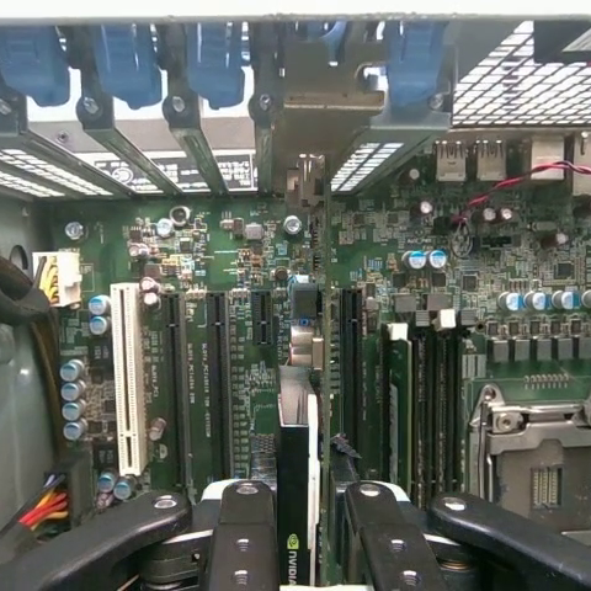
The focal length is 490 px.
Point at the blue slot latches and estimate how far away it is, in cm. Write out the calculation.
Position in the image: (123, 60)
Edge pixels: (97, 70), (155, 61)
Size in pixels = sqrt((155 - 97)^2 + (70 - 61)^2) = 59 px
Physical size: about 1.2 cm
Distance from the camera = focal length * physical size / size in pixels = 490 * 1.2 / 59 = 10.0 cm
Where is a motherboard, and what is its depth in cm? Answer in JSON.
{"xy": [254, 246], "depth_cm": 22.5}
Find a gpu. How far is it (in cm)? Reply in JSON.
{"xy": [296, 461], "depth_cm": 12.0}
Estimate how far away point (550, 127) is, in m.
0.190
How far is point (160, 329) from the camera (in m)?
0.225
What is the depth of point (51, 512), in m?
0.196
